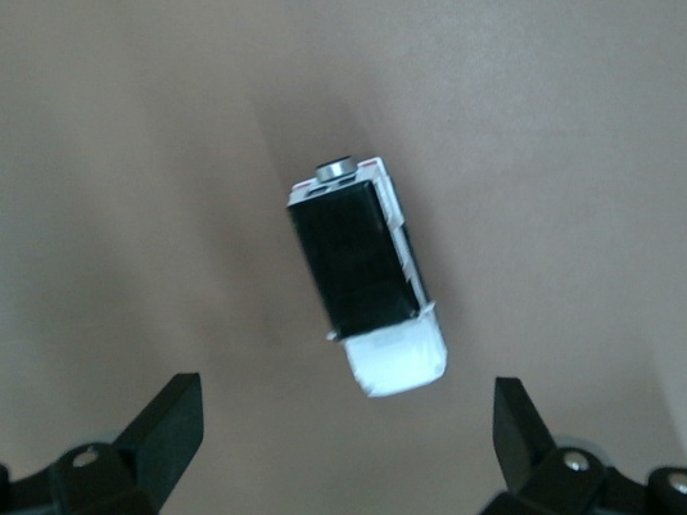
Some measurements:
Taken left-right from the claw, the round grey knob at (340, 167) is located 10 millimeters left.
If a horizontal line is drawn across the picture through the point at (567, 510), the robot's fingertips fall above it.
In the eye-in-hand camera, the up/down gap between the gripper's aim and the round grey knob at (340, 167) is 70 millimeters up.
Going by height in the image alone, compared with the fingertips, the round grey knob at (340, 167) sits higher.
